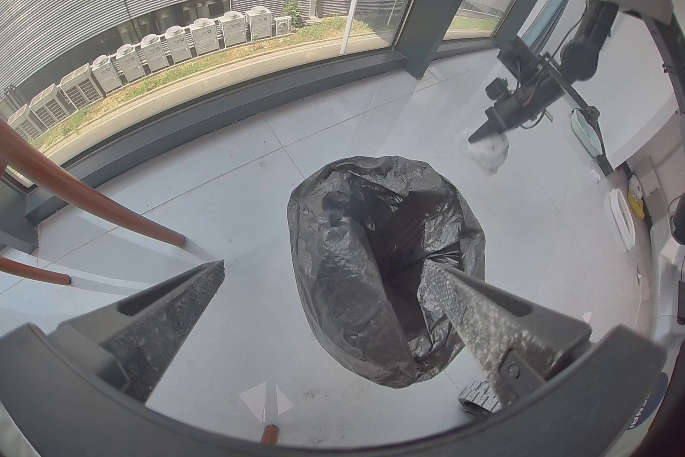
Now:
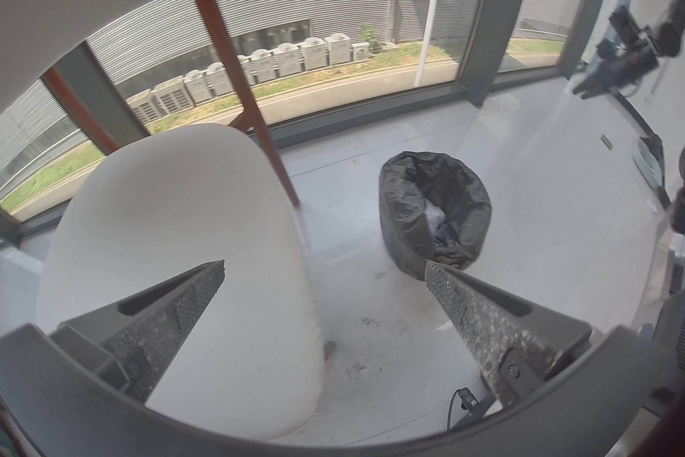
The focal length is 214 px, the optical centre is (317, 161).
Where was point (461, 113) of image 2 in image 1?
[397, 87]
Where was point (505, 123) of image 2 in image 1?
[449, 97]
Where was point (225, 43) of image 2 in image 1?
moved
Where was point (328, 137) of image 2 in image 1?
[223, 130]
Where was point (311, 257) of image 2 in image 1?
[216, 322]
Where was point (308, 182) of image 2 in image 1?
[197, 205]
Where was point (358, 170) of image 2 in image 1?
[268, 177]
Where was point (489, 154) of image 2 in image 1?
[437, 135]
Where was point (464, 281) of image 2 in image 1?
on the gripper
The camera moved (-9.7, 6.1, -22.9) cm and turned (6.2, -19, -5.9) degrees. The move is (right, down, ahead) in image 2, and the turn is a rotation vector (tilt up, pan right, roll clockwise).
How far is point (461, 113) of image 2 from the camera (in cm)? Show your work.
In image 1: (397, 87)
Lens distortion: too large to triangulate
Estimated depth ≈ 88.6 cm
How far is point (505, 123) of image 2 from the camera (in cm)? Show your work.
In image 1: (449, 97)
Lens distortion: too large to triangulate
Estimated depth ≈ 83.2 cm
